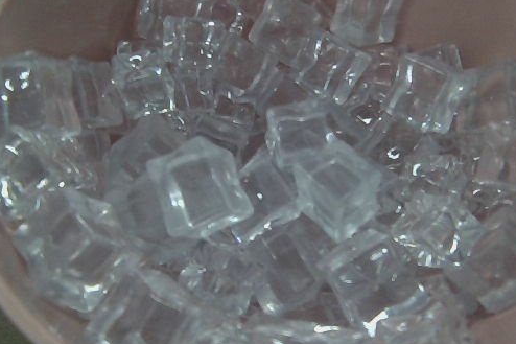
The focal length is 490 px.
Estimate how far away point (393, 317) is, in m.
0.14
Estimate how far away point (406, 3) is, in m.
0.21
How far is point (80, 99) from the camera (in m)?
0.16
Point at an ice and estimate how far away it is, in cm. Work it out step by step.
Pixel: (369, 5)
Endpoints: (337, 4), (397, 17)
Size in the image = √((397 − 337)² + (17 − 4)²) = 61 px
Physical size ≈ 2.6 cm
Distance = focal length × physical size ÷ size in the image = 490 × 2.6 ÷ 61 = 20.9 cm
